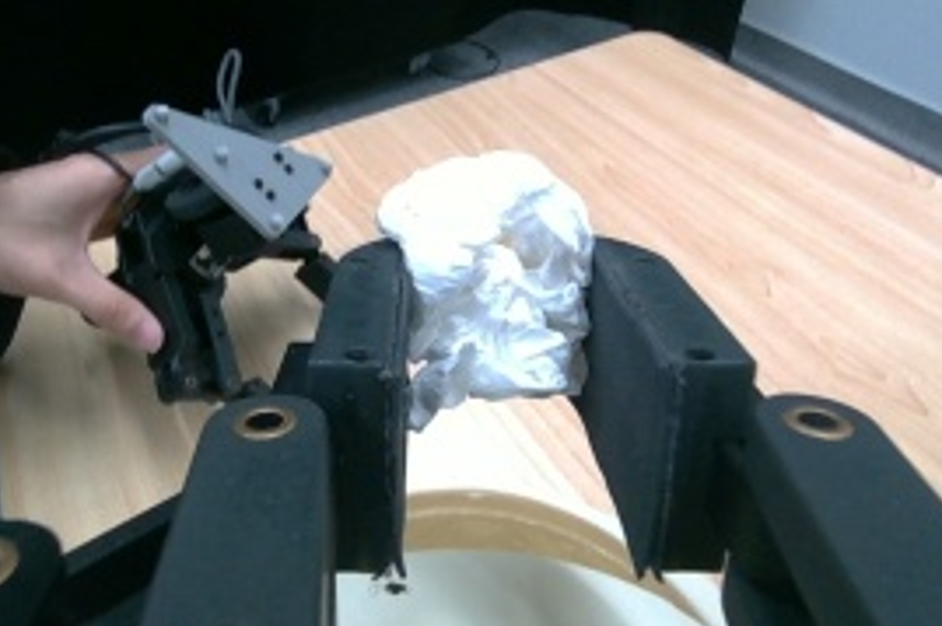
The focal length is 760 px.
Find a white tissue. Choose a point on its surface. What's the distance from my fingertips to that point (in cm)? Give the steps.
Where the fingertips would meet: at (493, 295), depth ≈ 11.2 cm
White tissue: at (481, 218), depth ≈ 9.8 cm
Forward = object depth − fingertip depth = 9.8 − 11.2 = -1.4 cm
Right of the fingertips ≈ -0.3 cm
Down from the fingertips ≈ -1.1 cm
Total distance = √(forward² + right² + down²) = √((-1.4)² + (-0.3)² + (-1.1)²) = 1.8 cm
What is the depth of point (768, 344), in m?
0.41
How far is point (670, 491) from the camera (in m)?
0.08
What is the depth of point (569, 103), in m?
0.62
